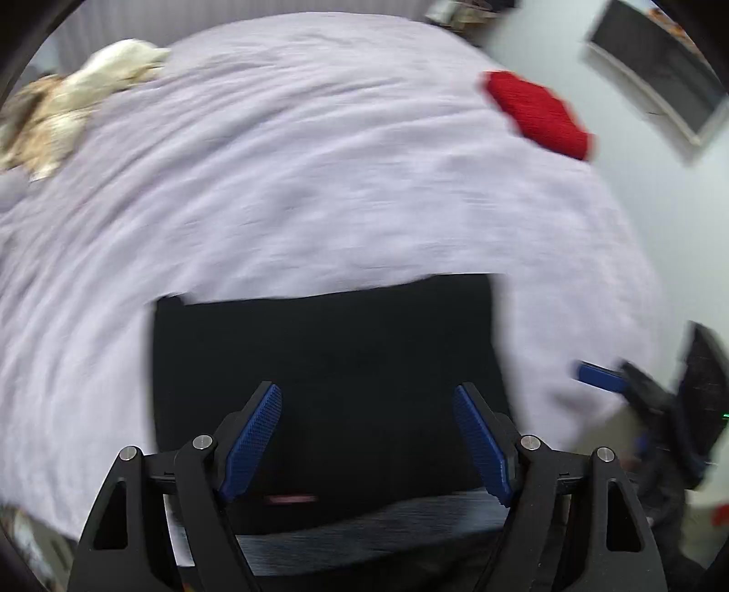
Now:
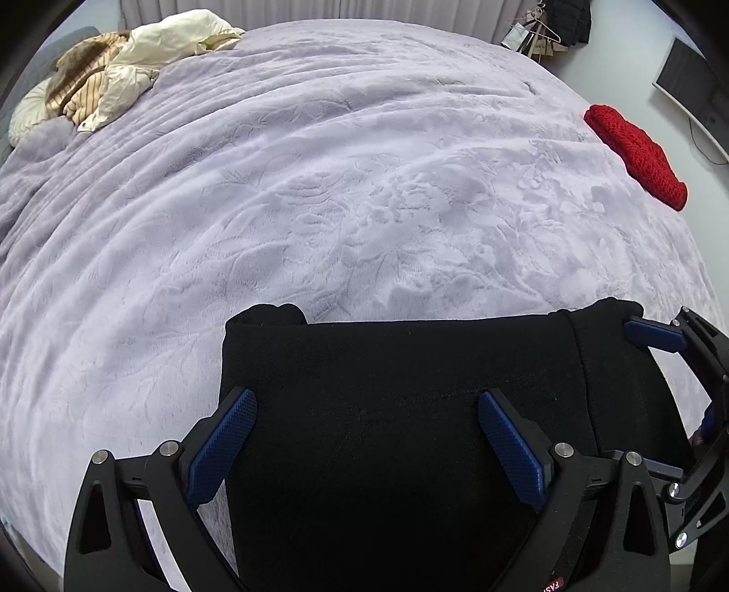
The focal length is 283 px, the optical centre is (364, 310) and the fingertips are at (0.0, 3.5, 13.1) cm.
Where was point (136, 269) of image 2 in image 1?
[102, 293]
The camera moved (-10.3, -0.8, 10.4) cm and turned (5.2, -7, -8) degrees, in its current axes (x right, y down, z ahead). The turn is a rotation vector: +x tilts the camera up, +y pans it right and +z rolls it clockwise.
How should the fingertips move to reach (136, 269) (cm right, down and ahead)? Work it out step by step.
Match in image 1: (102, 293)
Lens distortion: too large to triangulate
Depth by eye ≈ 16.6 cm
Right of the camera ≈ -17.9 cm
Down from the camera ≈ -3.2 cm
From the fingertips = (right, down, depth) - fingertips = (-17.9, -3.2, 16.6) - (0.0, 3.5, 13.1) = (-17.9, -6.7, 3.5) cm
Is that point where the fingertips would close? no
